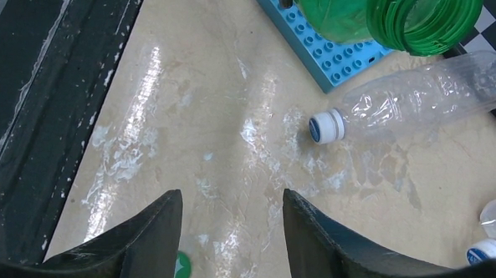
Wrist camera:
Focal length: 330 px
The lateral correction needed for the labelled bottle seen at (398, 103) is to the right.
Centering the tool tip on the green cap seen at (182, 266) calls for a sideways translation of 4.2 centimetres to the left.
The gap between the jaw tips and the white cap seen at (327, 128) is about 18.5 centimetres.
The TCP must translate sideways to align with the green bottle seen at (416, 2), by 6.0 centimetres to the right.
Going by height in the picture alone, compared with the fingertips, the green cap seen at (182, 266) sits lower.
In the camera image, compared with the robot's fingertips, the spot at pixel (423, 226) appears lower.
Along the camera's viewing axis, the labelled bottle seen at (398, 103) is 30.4 centimetres out.
